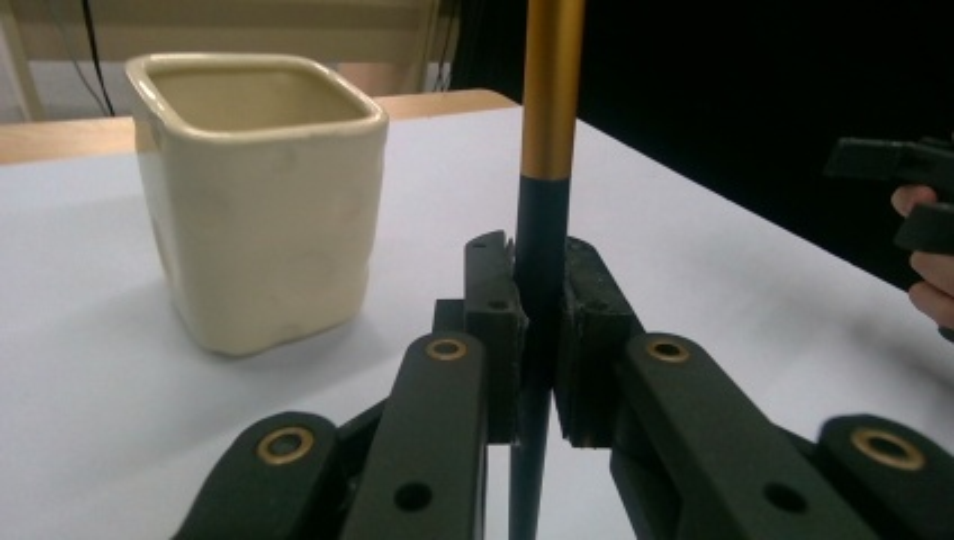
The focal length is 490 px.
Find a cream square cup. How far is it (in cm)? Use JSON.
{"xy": [264, 133], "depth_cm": 16.0}
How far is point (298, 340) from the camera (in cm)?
23.6
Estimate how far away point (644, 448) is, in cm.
7.4
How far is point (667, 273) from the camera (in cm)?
36.4
